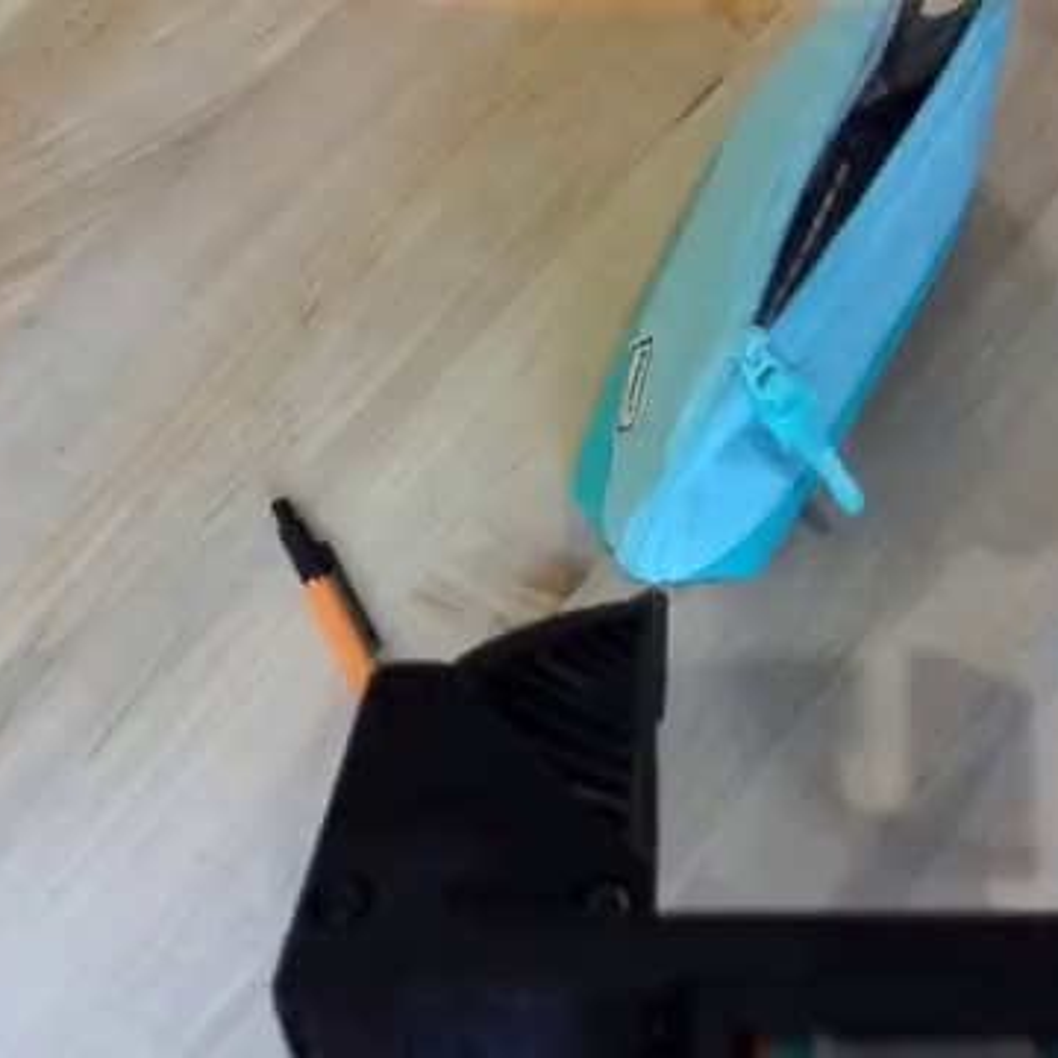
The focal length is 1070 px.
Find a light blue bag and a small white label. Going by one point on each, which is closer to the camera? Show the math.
Light blue bag: pixel (809, 248), depth ≈ 32.6 cm
Small white label: pixel (639, 348), depth ≈ 36.5 cm
Depths: 32.6 < 36.5
Closer to the camera: light blue bag
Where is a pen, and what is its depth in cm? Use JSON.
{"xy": [312, 556], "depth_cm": 37.9}
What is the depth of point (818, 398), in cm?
32.5
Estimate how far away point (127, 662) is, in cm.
37.7
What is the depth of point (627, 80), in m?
0.432
